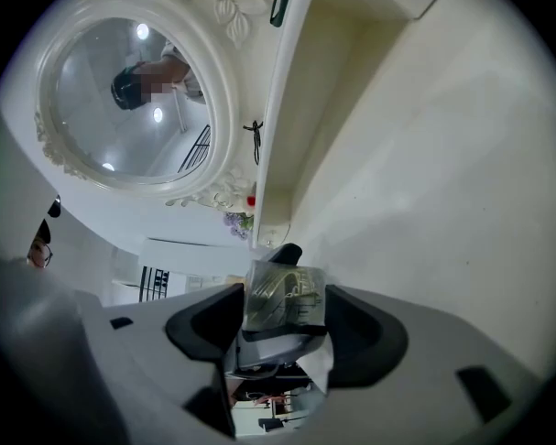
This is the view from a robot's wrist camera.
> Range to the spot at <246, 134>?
~220 mm
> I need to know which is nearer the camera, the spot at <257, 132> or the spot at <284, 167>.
the spot at <257, 132>
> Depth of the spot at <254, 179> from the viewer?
~337 mm
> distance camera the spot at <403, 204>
~70 mm
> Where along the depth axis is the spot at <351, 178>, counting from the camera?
~125 mm
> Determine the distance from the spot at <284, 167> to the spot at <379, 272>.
~267 mm
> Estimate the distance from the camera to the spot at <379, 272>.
~85 mm
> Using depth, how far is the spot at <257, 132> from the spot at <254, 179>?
~155 mm
